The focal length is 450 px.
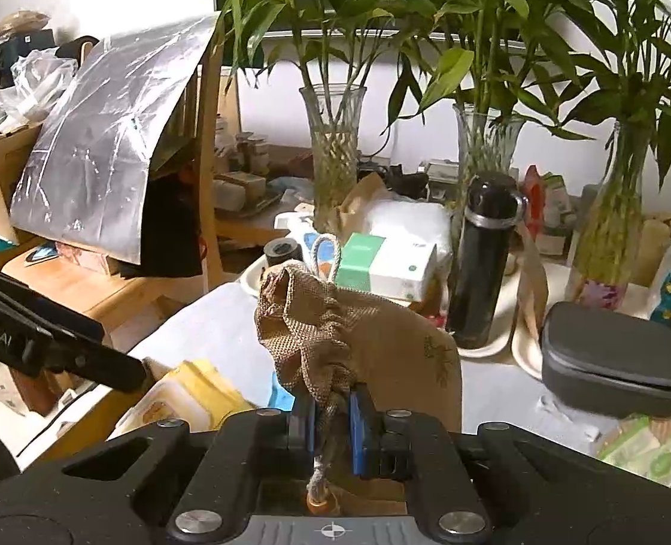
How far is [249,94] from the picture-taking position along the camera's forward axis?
1.431 metres

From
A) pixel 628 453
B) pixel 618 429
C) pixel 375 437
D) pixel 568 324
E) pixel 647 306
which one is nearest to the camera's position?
pixel 375 437

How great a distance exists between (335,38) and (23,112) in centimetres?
84.8

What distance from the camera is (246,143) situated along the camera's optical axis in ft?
4.290

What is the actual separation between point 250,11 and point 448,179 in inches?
25.58

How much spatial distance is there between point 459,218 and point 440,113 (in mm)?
606

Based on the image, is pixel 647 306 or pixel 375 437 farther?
pixel 647 306

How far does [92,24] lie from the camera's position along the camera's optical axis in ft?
4.851

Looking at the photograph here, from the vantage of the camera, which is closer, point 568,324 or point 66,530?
point 66,530

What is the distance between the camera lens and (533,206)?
92.2cm

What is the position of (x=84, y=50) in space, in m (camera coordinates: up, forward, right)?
(0.632, 1.010, -0.705)

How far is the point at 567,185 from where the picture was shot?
103.8cm

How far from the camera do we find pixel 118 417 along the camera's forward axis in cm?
33.2

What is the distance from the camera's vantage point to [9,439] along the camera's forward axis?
910 millimetres

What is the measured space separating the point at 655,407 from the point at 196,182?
94.2 cm

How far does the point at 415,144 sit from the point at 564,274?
2.101ft

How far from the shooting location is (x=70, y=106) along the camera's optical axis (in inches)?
35.37

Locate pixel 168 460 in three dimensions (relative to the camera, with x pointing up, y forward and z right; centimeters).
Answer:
(-3.4, 7.3, -3.1)

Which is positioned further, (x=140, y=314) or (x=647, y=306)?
(x=140, y=314)

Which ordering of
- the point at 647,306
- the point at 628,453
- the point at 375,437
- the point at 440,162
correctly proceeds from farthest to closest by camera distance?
the point at 440,162 → the point at 647,306 → the point at 628,453 → the point at 375,437

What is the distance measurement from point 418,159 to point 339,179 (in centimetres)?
54.6

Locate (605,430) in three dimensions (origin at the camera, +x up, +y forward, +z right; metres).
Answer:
(-0.193, 0.456, 0.334)

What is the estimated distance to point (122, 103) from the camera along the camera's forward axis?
81.9 cm
